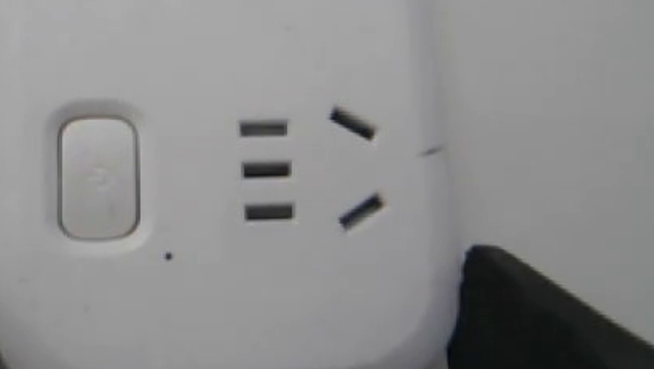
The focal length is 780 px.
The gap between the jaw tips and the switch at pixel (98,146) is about 35 millimetres.
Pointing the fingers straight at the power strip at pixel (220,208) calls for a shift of 2 millimetres to the left and 21 millimetres up.
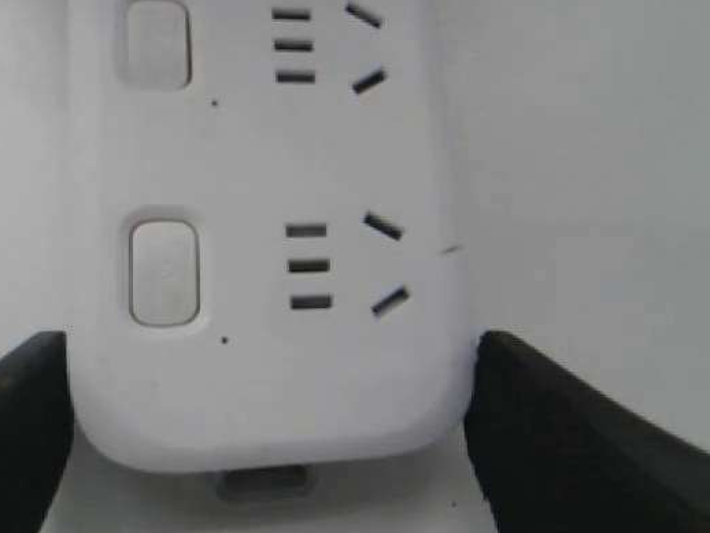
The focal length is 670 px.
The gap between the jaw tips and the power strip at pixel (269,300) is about 21 millimetres.
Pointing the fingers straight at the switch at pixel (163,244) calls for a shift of 19 millimetres to the left and 30 millimetres up.
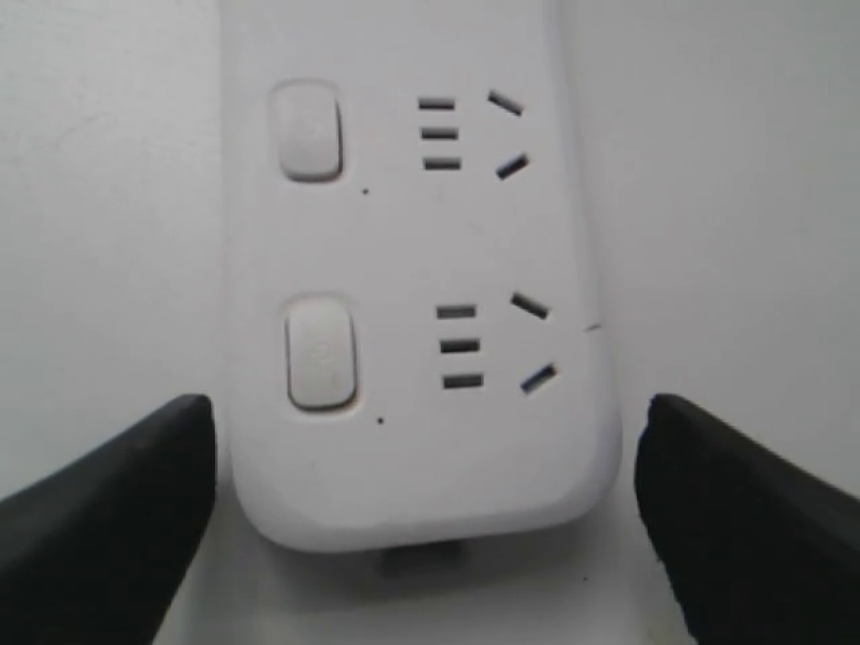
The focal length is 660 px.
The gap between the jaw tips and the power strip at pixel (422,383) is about 17 millimetres.
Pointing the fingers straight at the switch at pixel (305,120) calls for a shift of 25 millimetres to the left and 58 millimetres up.
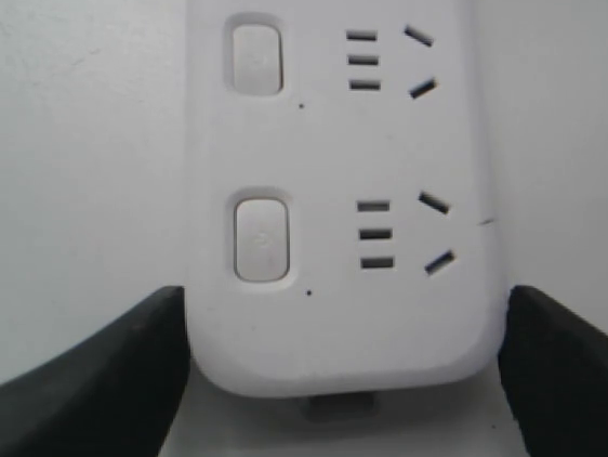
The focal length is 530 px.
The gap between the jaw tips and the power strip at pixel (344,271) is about 19 millimetres.
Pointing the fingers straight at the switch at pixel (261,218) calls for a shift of 19 millimetres to the left and 29 millimetres up.
